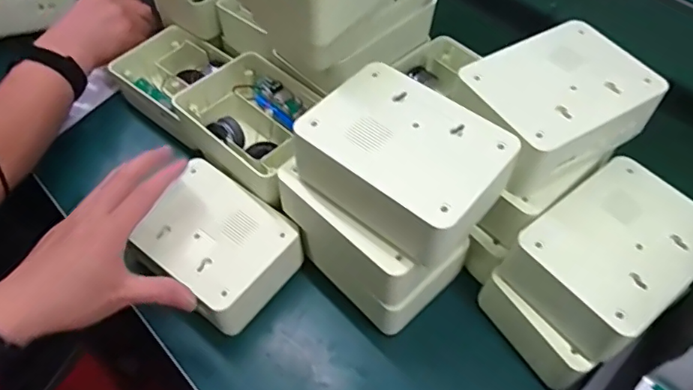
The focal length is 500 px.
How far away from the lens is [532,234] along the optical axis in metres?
0.383

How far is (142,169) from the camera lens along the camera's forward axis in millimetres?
429

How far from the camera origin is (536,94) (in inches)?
15.25

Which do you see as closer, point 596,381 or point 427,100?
point 427,100

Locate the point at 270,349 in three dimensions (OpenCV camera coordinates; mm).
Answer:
(-66, 135, 440)

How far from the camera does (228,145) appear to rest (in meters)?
0.465

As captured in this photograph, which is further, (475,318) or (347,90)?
(475,318)

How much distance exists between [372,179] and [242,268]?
15.1cm

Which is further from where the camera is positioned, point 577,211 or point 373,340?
point 373,340

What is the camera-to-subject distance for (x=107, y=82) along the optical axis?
0.623 m

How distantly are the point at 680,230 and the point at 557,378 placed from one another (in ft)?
0.482

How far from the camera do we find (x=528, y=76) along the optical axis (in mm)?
398

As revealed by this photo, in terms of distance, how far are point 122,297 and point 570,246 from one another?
13.38 inches

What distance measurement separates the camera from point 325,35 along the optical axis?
38.6cm

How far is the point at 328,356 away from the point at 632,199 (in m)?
0.281

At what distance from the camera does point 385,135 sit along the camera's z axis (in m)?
0.364

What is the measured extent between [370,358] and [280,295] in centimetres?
10.1

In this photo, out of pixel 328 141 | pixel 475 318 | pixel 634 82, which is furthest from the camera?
pixel 475 318

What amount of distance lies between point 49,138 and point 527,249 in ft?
1.597

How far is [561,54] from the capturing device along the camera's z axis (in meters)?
0.412

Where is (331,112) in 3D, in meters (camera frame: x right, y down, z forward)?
(-0.011, -0.062, 0.375)

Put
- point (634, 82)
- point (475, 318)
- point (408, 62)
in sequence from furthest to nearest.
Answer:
point (408, 62) → point (475, 318) → point (634, 82)

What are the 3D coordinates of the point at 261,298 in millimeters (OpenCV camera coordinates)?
(-77, 93, 453)
